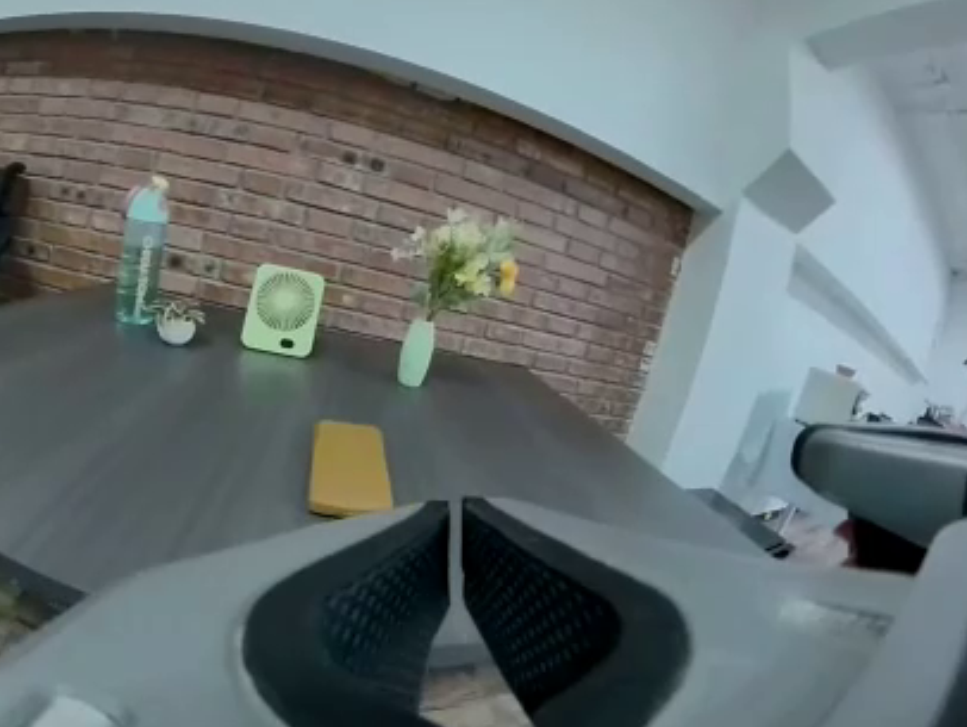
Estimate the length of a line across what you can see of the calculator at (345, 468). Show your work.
Real span ≈ 7.7 cm
Edge pixels: (310, 468), (387, 468)
Span in the image = 387 - 310 = 77 px
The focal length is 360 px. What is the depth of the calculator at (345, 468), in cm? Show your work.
Depth = focal length * real span / span in the image = 360 * 7.7 / 77 = 36.0 cm
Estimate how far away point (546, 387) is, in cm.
91.9
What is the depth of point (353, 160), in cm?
85.5
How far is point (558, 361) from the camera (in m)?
1.121
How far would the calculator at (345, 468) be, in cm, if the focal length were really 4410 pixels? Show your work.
Depth = focal length * real span / span in the image = 4410 * 7.7 / 77 = 441.0 cm
